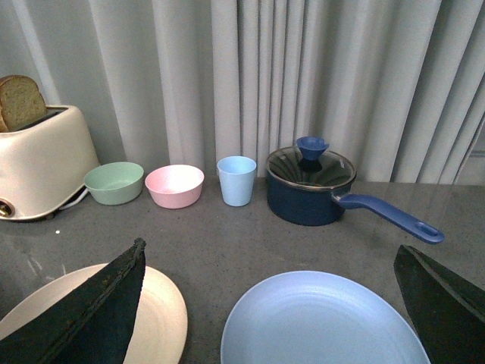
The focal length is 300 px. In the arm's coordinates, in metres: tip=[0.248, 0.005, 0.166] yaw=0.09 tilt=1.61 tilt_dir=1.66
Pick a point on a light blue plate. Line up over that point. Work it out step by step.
Light blue plate: at (326, 321)
Spot straight below the gripper: below the image
Offset right in the image ≈ 0.089 m
Offset up in the image ≈ 0.177 m
Image right, in the arm's axes = (cos(yaw), sin(yaw)) = (cos(0.09), sin(0.09)) = (0.996, 0.090)
Image up, in the arm's axes = (-sin(yaw), cos(yaw)) = (-0.090, 0.996)
Move = offset right × image right + offset up × image up = 0.089 × (0.996, 0.090) + 0.177 × (-0.090, 0.996) = (0.073, 0.184) m
Target = tip + move = (0.248, 0.005) + (0.073, 0.184) = (0.321, 0.189) m
Distance to move = √(0.073² + 0.184²) = 0.198 m
Lined up before moving (within 0.02 m)? 0.198 ≥ 0.02, so no
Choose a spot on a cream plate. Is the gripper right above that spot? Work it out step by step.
Cream plate: at (163, 311)
Spot straight below the gripper: below the image
Offset right in the image ≈ -0.115 m
Offset up in the image ≈ 0.181 m
Image right, in the arm's axes = (cos(yaw), sin(yaw)) = (cos(0.09), sin(0.09)) = (0.996, 0.090)
Image up, in the arm's axes = (-sin(yaw), cos(yaw)) = (-0.090, 0.996)
Move = offset right × image right + offset up × image up = -0.115 × (0.996, 0.090) + 0.181 × (-0.090, 0.996) = (-0.131, 0.170) m
Target = tip + move = (0.248, 0.005) + (-0.131, 0.170) = (0.117, 0.175) m
Distance to move = √((-0.131)² + 0.170²) = 0.215 m
Lined up (within 0.02 m)? 0.215 ≥ 0.02, so no
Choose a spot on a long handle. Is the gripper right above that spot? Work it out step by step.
Long handle: at (389, 218)
Spot straight below the gripper: below the image
Offset right in the image ≈ 0.200 m
Offset up in the image ≈ 0.287 m
Image right, in the arm's axes = (cos(yaw), sin(yaw)) = (cos(0.09), sin(0.09)) = (0.996, 0.090)
Image up, in the arm's axes = (-sin(yaw), cos(yaw)) = (-0.090, 0.996)
Move = offset right × image right + offset up × image up = 0.200 × (0.996, 0.090) + 0.287 × (-0.090, 0.996) = (0.173, 0.304) m
Target = tip + move = (0.248, 0.005) + (0.173, 0.304) = (0.421, 0.309) m
Distance to move = √(0.173² + 0.304²) = 0.350 m
Lined up (within 0.02 m)? 0.350 ≥ 0.02, so no
